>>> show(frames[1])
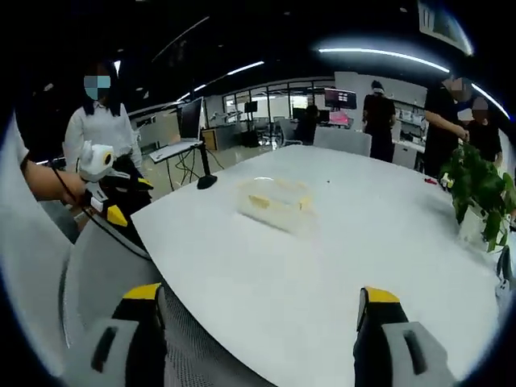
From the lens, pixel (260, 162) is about 85.9 cm away.
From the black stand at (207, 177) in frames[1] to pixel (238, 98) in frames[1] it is 544.0 cm.
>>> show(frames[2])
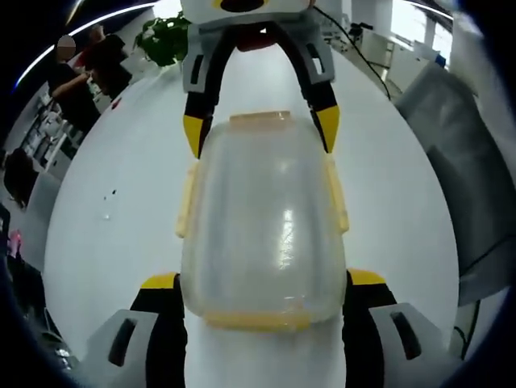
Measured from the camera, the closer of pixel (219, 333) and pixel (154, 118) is pixel (219, 333).
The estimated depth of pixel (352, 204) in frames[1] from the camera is 44.4 cm.
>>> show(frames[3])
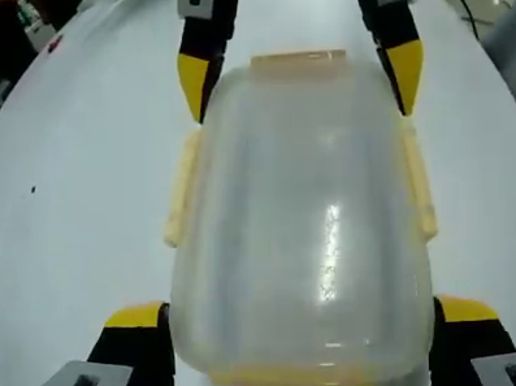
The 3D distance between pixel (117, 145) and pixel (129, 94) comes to 8.7 cm.
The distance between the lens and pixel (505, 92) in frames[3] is 18.8 cm.
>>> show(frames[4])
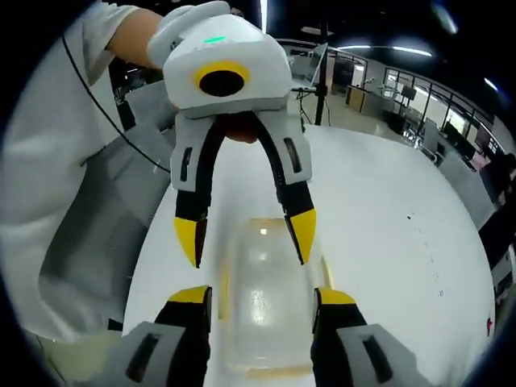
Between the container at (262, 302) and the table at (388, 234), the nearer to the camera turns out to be the container.
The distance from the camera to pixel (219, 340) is 16.9 cm.
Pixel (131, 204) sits 29.6 cm from the camera.
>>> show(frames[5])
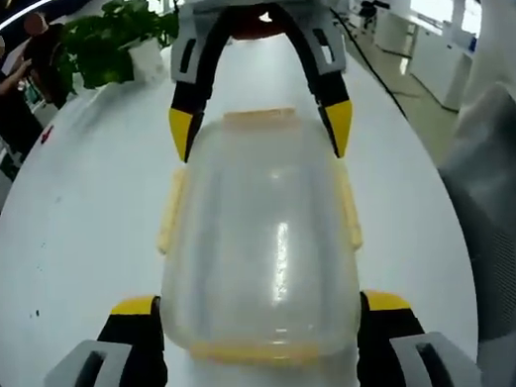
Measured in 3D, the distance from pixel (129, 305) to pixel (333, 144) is 17.2 cm.
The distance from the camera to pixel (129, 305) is 7.9 cm.
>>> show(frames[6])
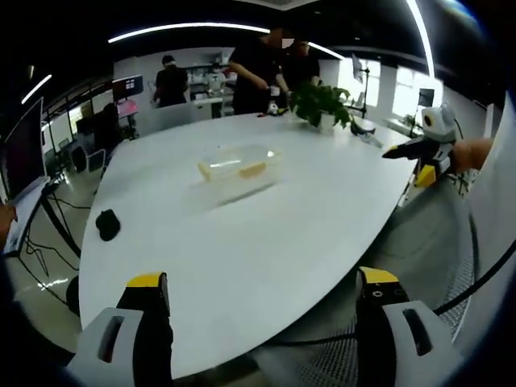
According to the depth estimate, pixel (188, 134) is 83.5 cm from the camera.
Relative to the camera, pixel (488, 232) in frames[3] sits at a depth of 14.6 cm.
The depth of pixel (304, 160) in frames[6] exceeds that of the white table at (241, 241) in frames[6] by 27.4 cm.
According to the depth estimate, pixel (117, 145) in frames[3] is 27.8 cm from the camera.
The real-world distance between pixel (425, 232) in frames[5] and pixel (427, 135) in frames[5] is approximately 181.4 cm.
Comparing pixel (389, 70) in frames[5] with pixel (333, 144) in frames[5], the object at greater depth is pixel (389, 70) in frames[5].
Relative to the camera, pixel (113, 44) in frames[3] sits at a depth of 43.0 cm.
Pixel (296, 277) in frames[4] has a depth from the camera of 23.3 cm.
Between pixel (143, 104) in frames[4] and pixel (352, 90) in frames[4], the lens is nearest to pixel (143, 104) in frames[4].
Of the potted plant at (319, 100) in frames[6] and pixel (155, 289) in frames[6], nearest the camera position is pixel (155, 289) in frames[6].
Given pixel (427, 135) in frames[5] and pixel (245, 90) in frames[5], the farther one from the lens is pixel (427, 135) in frames[5].
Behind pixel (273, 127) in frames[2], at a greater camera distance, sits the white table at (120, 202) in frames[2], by 5.9 cm.
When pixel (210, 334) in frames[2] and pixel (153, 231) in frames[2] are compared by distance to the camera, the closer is pixel (210, 334) in frames[2].
